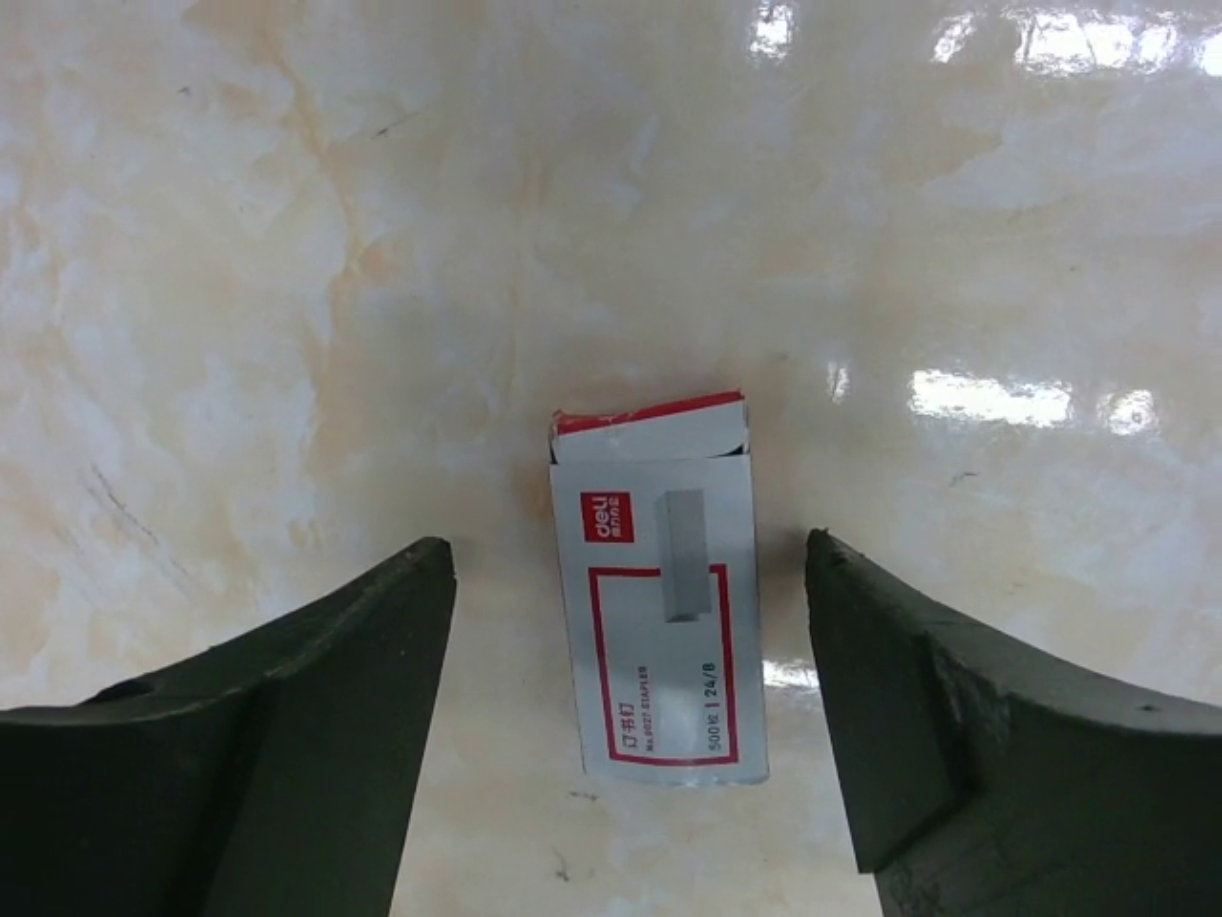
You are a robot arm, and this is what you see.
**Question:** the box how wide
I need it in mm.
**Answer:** 37

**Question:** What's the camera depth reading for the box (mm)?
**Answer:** 140

